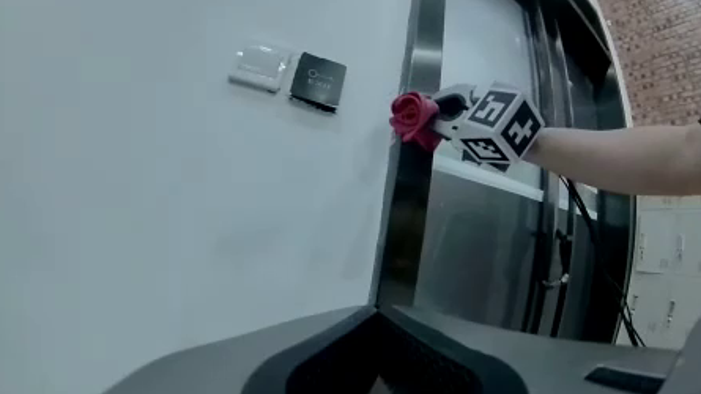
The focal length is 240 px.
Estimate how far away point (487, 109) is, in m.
0.27
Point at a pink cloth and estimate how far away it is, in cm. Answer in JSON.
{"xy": [411, 111], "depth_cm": 36.0}
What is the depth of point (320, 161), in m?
0.38
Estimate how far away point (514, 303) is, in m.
0.86
